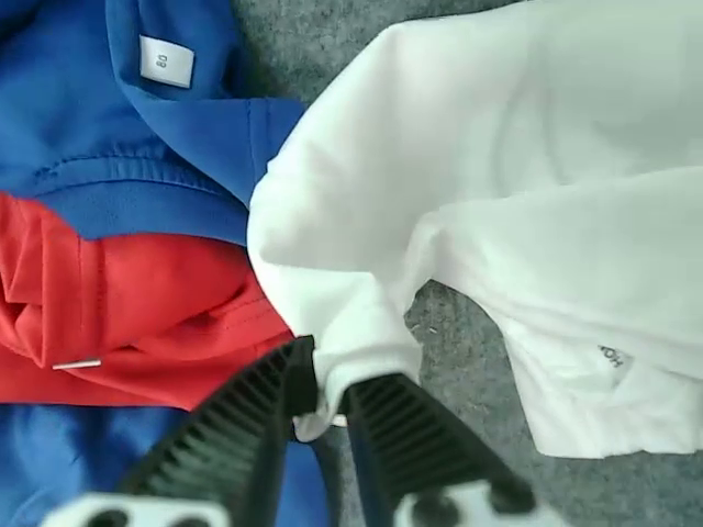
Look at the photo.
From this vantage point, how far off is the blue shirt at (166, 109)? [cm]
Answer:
~15.6 cm
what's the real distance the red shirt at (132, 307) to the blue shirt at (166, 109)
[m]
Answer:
~0.068 m
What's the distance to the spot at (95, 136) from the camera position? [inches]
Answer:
~6.2 in
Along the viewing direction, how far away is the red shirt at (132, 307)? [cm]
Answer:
~17.3 cm
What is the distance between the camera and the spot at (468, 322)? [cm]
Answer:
~20.6 cm
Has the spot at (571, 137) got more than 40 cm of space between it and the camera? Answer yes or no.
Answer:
no
